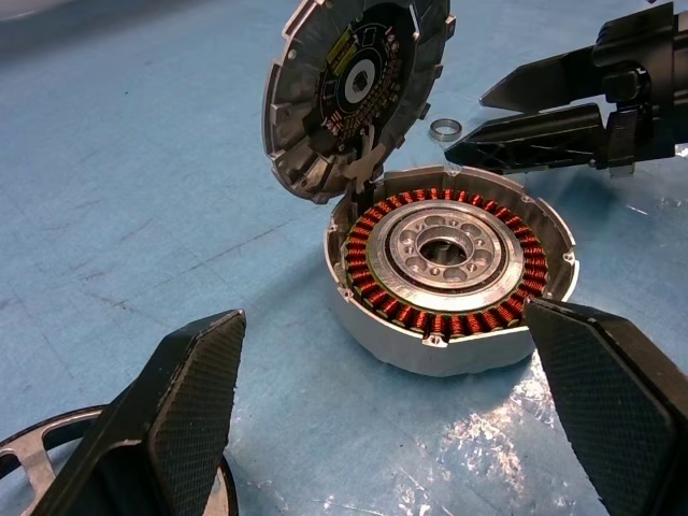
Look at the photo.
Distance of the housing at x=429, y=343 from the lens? Its depth is about 13.3 cm.
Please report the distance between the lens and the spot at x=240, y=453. I'd estimate 13.7 cm.
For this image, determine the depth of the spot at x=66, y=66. Somewhere near 35.3 cm.
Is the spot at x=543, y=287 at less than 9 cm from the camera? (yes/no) No.
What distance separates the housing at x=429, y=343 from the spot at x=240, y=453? approx 7.1 cm
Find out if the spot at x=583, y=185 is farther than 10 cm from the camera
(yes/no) Yes.
